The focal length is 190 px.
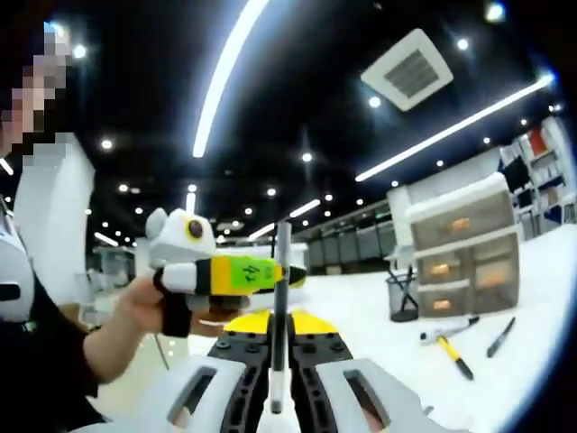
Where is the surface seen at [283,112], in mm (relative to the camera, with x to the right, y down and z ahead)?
(-1, -1533, 2322)

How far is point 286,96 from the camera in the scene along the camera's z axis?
2052 millimetres

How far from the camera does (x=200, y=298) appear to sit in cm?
13.3

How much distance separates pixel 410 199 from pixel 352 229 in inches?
79.17

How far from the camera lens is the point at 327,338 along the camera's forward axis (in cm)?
7.7

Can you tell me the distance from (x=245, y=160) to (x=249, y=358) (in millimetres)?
3552

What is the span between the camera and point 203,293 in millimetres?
118

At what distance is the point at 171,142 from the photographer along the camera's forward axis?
2.448m

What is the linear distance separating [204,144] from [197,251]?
2.578 m

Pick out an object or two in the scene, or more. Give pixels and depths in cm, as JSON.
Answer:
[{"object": "upright pen", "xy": [280, 297], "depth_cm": 11.5}]

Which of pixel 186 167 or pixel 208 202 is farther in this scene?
pixel 208 202

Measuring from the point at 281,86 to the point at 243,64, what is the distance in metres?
0.558

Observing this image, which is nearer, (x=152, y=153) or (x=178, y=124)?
(x=178, y=124)

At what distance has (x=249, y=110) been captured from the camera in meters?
2.212

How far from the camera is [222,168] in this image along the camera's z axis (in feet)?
11.267

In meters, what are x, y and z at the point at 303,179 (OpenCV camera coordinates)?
(0.447, -1.002, 4.231)

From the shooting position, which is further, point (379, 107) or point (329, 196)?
point (329, 196)

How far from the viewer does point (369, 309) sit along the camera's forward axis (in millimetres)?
462
